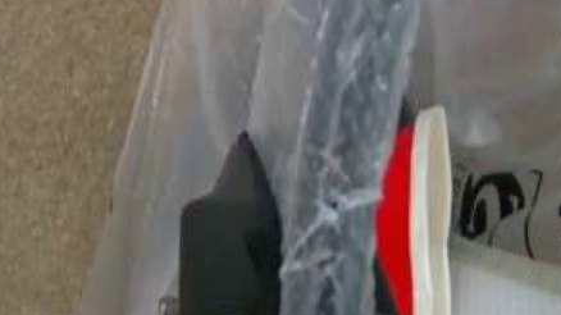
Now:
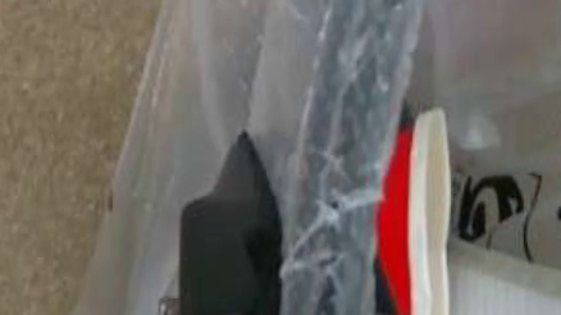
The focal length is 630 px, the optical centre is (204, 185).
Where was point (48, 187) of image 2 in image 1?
[98, 196]
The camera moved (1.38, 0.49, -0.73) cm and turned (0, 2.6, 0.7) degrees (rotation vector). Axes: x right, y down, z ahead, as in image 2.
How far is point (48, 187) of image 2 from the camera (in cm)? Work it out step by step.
Match in image 1: (98, 196)
Lens distortion: small
Corrected for the turn = (98, 196) rotated by (0, -2.6, -0.7) degrees = (69, 198)
Parallax in x = 69 − 48 = 21 px
Pixels from centre = 69 − 204 = -135 px
Depth = (focal length × move right − pixels from centre × move ahead) / parallax = (630 × 1.38 − (-135) × (-0.73)) / 21 = (869.4 − 98.55) / 21 = 770.85 / 21 = 36.7 cm
